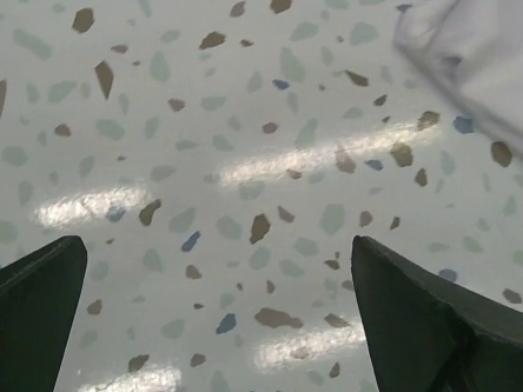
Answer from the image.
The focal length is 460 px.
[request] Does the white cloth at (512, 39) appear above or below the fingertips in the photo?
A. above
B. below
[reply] A
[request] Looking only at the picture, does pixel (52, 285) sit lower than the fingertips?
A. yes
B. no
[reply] A
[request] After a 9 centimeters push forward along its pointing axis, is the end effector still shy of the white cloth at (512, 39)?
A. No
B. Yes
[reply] B
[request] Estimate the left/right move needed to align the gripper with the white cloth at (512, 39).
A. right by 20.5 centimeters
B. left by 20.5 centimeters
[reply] A
